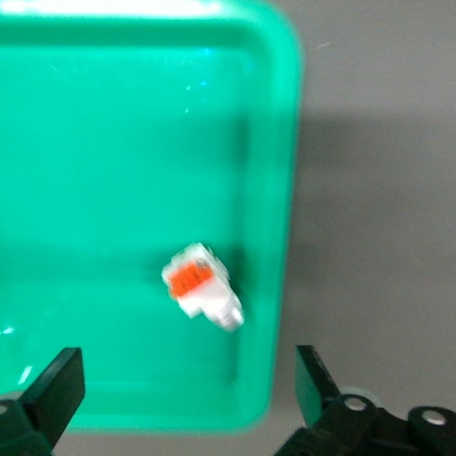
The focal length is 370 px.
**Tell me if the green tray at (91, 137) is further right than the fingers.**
no

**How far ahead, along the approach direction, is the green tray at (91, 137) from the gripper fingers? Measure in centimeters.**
The green tray at (91, 137): 9 cm.

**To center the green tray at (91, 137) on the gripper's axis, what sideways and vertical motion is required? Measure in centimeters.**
It's 7 cm to the left and 12 cm up in the gripper's frame.

